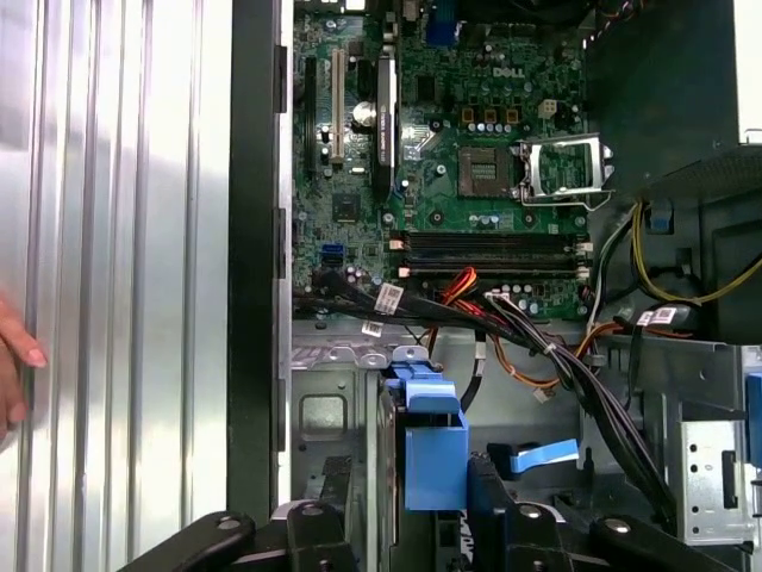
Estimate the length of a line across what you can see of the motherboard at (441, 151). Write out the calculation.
Actual size ≈ 20.2 cm
Edges: (440, 288), (442, 34)
Apparent size = √((442 − 440)² + (288 − 34)²) = 254 px
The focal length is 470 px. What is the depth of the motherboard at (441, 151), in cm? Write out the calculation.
Depth = focal length × actual size ÷ apparent size = 470 × 20.2 ÷ 254 = 37.4 cm
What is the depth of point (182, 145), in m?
0.376
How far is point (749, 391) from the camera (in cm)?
23.4
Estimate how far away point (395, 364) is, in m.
0.225
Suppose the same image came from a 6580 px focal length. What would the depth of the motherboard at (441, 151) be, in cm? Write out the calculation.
Depth = focal length × actual size ÷ apparent size = 6580 × 20.2 ÷ 254 = 523.3 cm
